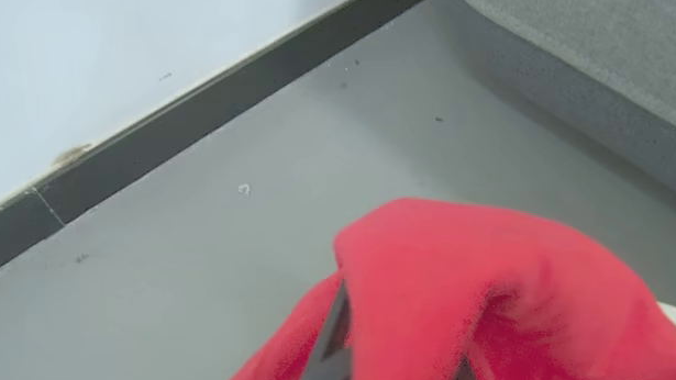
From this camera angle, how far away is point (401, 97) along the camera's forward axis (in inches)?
19.73

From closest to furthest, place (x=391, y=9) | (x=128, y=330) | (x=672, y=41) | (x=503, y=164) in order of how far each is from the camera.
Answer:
1. (x=672, y=41)
2. (x=128, y=330)
3. (x=503, y=164)
4. (x=391, y=9)

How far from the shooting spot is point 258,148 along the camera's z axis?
0.467m

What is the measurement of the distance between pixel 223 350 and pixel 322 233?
110mm

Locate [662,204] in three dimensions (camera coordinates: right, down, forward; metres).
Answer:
(0.264, 0.012, 0.412)

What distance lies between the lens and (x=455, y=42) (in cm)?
54.3

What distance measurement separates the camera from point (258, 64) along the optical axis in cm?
47.2

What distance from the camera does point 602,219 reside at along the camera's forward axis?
1.343 feet

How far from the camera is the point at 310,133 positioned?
1.565 ft

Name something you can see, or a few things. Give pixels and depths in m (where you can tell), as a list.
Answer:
- dark baseboard (155, 135): 0.442 m
- fabric (529, 317)

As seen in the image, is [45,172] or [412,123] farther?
[412,123]

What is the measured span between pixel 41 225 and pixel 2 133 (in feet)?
0.266

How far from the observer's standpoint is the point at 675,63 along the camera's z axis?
0.284m

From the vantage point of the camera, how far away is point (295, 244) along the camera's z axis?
1.340 feet

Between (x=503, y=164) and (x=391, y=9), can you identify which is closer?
(x=503, y=164)

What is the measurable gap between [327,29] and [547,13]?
0.225 m

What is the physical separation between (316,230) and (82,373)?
180mm

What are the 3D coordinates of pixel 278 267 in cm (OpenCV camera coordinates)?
(-4.2, 5.7, 39.6)
